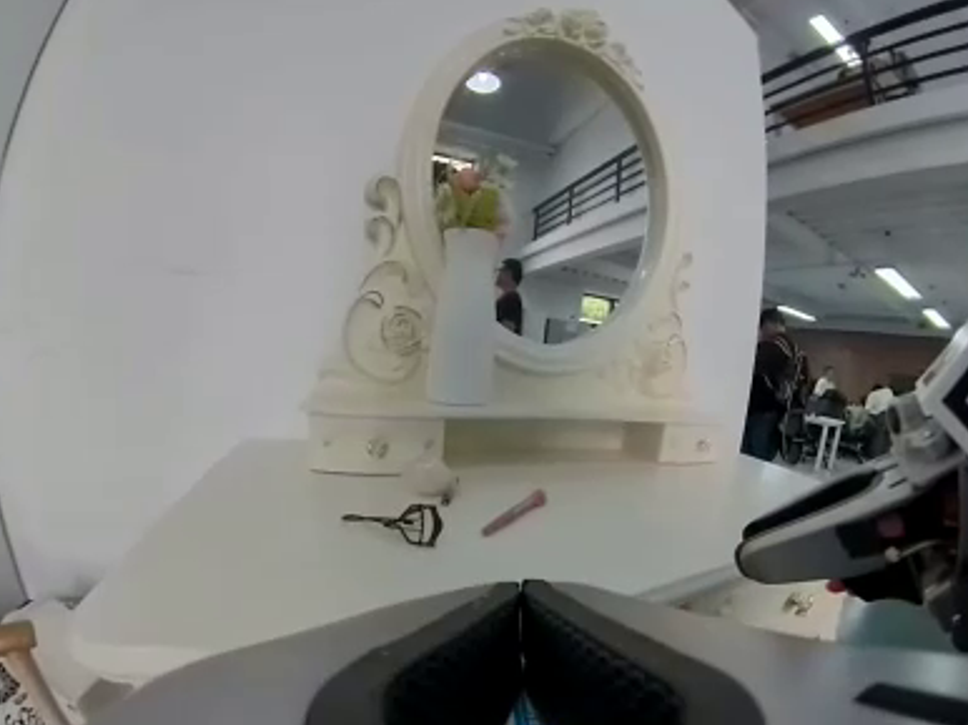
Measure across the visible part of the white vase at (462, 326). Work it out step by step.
True size ≈ 23.6 cm
Edge pixels: (458, 405), (467, 229)
Size in pixels = √((467 - 458)² + (405 - 229)²) = 176 px
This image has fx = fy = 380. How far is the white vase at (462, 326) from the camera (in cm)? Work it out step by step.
Depth = focal length × true size / size in pixels = 380 × 23.6 / 176 = 51.0 cm
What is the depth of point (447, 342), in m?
0.498
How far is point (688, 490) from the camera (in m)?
0.533
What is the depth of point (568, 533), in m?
0.371
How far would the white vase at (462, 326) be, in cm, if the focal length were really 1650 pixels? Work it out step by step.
Depth = focal length × true size / size in pixels = 1650 × 23.6 / 176 = 221.2 cm
